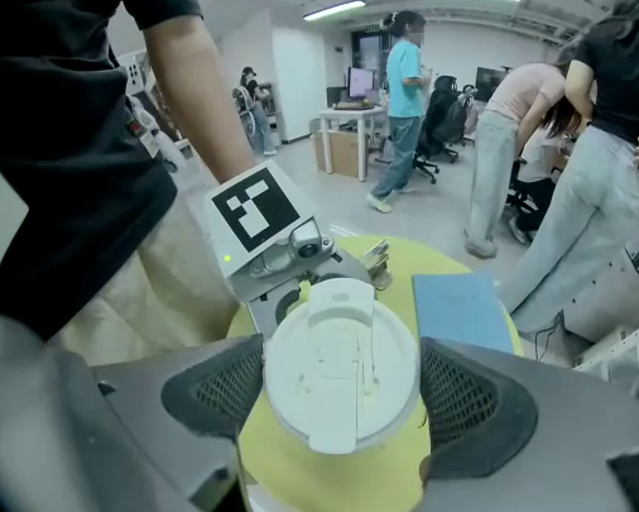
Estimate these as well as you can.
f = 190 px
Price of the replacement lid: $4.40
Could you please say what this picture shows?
A gripper's jaws are on either side of a white lidded cup above a yellow surface, with several people in a room behind it.
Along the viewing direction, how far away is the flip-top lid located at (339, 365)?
0.3 feet
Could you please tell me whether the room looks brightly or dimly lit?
The room looks brightly lit.
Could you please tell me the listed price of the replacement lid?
$4.40
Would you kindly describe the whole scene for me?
In the foreground, two dark gripper jaws flank a white cup lid over a yellow round-edged surface, with a blue flat item and a device bearing a black-and-white square marker nearby. Someone in a dark top stands close by on the left. Several other people stand or lean in the bright room behind, which has desks, office chairs and monitors.
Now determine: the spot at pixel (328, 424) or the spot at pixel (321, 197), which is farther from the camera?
the spot at pixel (321, 197)
